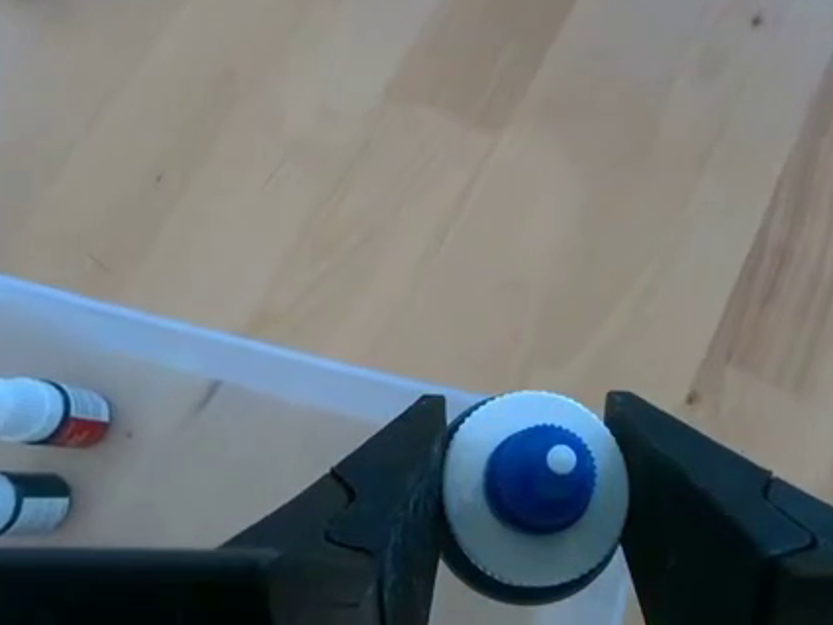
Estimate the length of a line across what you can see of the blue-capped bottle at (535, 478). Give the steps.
Real size ~ 2.9 cm
Edge pixels: (535, 392), (535, 602)
Size in the image = 602 - 392 = 210 px
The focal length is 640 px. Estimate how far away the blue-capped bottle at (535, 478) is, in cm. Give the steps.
Depth = focal length * real size / size in the image = 640 * 2.9 / 210 = 8.8 cm
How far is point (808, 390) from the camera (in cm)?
20.0
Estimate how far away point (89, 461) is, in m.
0.204
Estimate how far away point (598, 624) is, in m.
0.185
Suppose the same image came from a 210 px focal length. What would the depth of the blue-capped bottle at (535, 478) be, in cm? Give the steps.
Depth = focal length * real size / size in the image = 210 * 2.9 / 210 = 2.9 cm
